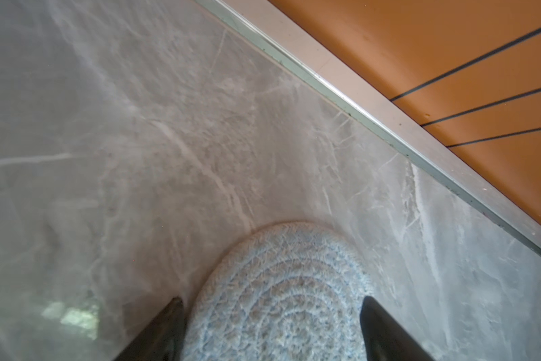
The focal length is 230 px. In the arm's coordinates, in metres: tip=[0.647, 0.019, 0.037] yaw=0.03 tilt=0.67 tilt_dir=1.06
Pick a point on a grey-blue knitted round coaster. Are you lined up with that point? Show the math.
Grey-blue knitted round coaster: pixel (273, 330)
Going straight down, the gripper lands at: (259, 298)
Offset right in the picture: about 0.007 m
Offset up in the picture: about -0.015 m
Picture right, in the arm's axes = (cos(yaw), sin(yaw)) = (cos(0.03), sin(0.03)) = (1.000, 0.030)
Picture up, in the arm's axes = (-sin(yaw), cos(yaw)) = (-0.030, 1.000)
Move = offset right * picture right + offset up * picture up = 0.007 * (1.000, 0.030) + (-0.015) * (-0.030, 1.000) = (0.007, -0.015) m
New position = tip + move = (0.647, 0.019) + (0.007, -0.015) = (0.654, 0.004) m
Distance to move = sqrt(0.007^2 + (-0.015)^2) = 0.017 m
Lined up (within 0.02 m)? 0.017 < 0.02, so yes
